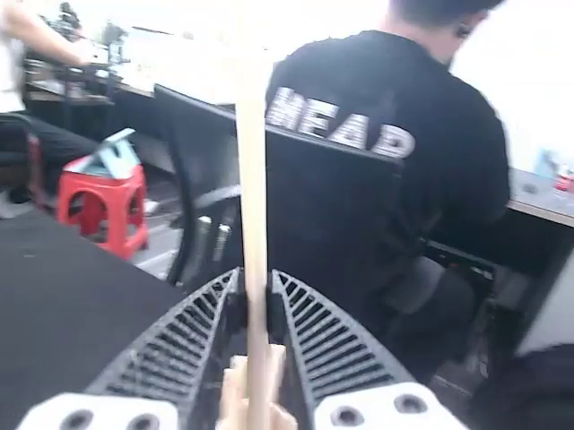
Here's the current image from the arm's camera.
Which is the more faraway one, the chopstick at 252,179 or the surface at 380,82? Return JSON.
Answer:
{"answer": "surface at 380,82"}
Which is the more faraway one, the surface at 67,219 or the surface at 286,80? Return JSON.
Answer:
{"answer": "surface at 67,219"}
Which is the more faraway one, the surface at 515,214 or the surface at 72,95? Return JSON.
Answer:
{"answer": "surface at 72,95"}
